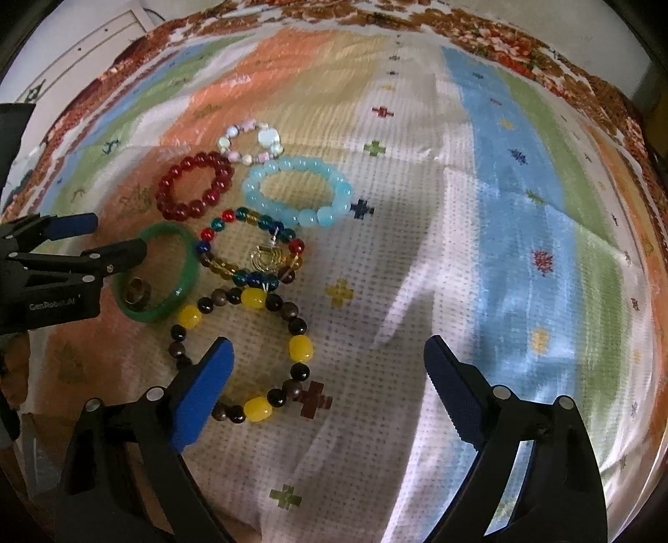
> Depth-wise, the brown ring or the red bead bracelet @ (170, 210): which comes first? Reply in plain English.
Looks like the brown ring.
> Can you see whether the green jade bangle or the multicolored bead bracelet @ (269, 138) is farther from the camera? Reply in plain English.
That's the multicolored bead bracelet.
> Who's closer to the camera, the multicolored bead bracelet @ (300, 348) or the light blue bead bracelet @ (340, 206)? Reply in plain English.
The multicolored bead bracelet, I think.
